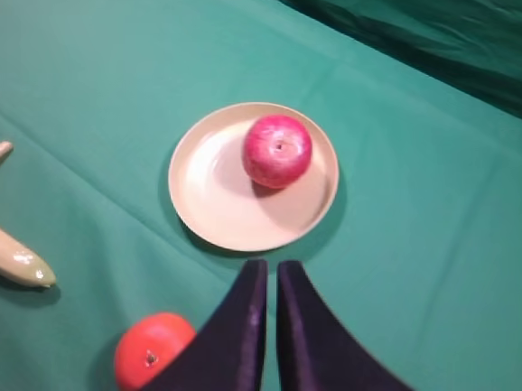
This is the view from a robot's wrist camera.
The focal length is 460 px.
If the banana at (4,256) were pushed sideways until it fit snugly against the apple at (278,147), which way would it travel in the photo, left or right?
Right
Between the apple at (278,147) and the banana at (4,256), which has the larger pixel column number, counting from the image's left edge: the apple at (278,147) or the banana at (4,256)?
The apple
